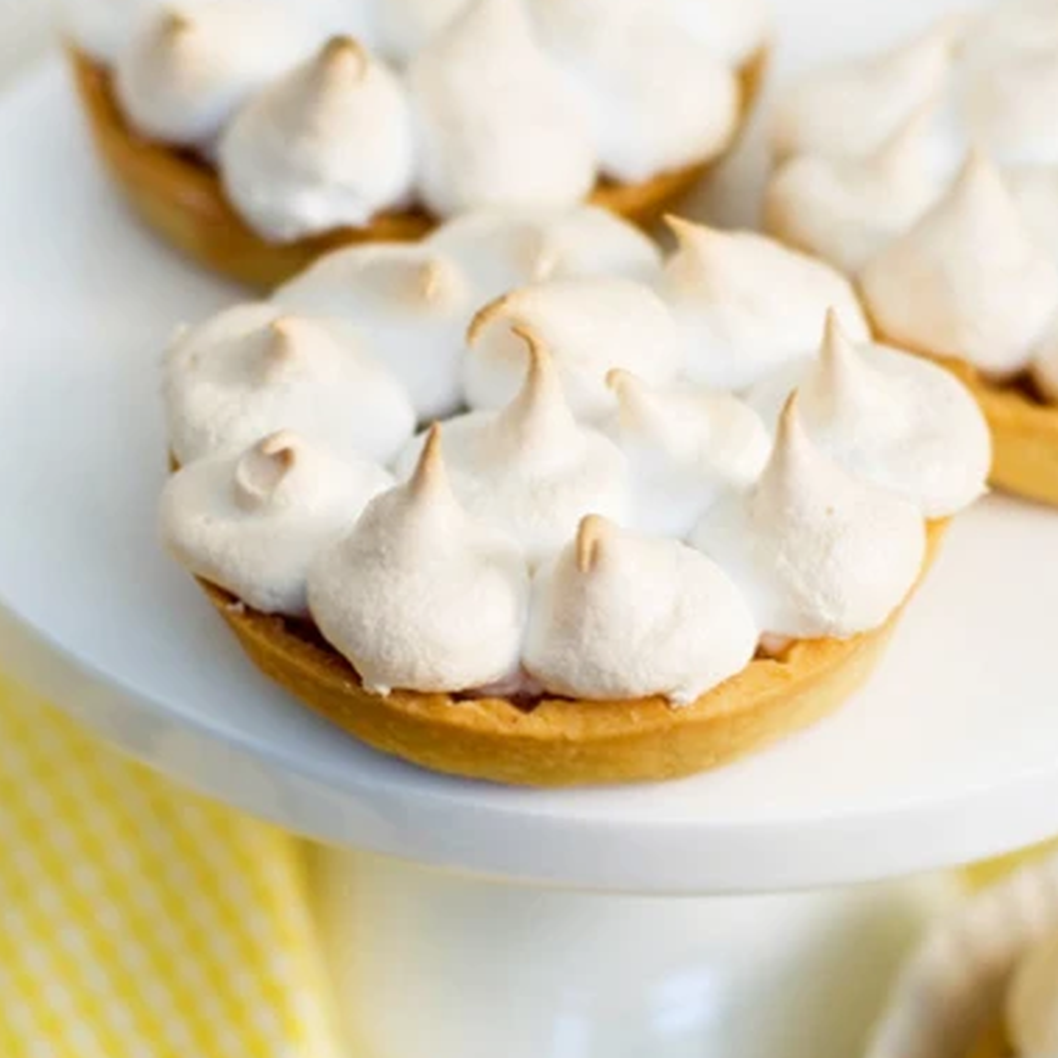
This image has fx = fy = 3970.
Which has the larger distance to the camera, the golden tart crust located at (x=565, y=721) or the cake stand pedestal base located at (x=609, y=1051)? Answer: The cake stand pedestal base is the more distant one.
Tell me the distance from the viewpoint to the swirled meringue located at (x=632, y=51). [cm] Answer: I'd say 57.3 centimeters.
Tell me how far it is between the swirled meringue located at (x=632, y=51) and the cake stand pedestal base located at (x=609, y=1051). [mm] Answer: About 153 millimeters, straight-line.
